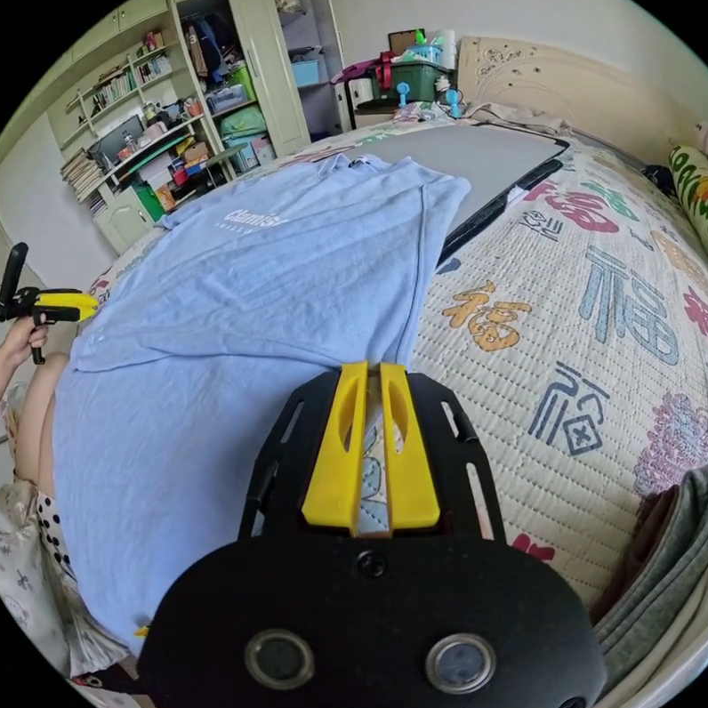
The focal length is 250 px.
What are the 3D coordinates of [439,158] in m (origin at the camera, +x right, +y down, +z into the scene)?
(0.227, -0.559, 0.569)

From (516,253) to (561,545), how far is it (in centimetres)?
37.6

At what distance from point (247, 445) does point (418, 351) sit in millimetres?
195

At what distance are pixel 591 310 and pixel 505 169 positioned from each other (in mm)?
505

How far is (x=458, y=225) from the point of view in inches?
13.56

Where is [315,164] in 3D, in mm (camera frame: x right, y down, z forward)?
(-136, -610, 689)

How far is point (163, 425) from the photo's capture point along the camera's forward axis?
0.25 m

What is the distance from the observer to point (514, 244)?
0.33m

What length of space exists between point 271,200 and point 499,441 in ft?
2.22

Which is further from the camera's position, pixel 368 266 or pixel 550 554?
pixel 368 266

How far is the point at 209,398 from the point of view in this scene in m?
0.25

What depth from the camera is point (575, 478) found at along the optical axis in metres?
0.15

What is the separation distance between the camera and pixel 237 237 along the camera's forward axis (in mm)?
468

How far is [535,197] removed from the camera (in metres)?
0.41

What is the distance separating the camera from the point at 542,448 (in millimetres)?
176

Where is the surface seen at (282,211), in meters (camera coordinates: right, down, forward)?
(-0.157, -0.307, 0.488)

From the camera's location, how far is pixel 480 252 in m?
0.33

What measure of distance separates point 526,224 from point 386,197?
0.26 m

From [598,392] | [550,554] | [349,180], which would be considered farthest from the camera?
[349,180]

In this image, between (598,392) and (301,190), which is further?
(301,190)

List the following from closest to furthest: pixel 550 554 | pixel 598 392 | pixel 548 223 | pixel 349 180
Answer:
pixel 550 554 < pixel 598 392 < pixel 548 223 < pixel 349 180

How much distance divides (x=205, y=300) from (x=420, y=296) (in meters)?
0.30

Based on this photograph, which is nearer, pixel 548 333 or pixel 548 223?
pixel 548 333
